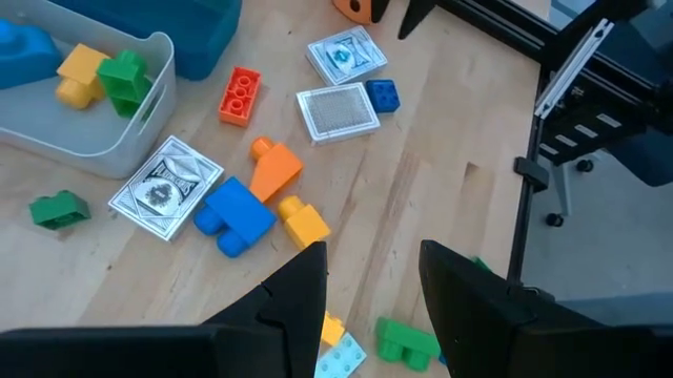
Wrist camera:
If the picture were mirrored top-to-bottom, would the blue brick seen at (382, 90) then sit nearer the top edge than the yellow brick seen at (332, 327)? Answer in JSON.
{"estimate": "no"}
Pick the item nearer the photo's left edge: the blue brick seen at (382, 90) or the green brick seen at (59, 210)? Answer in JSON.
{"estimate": "the green brick"}
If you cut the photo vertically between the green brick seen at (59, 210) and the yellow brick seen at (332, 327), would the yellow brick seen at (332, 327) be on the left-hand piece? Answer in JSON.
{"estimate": "no"}
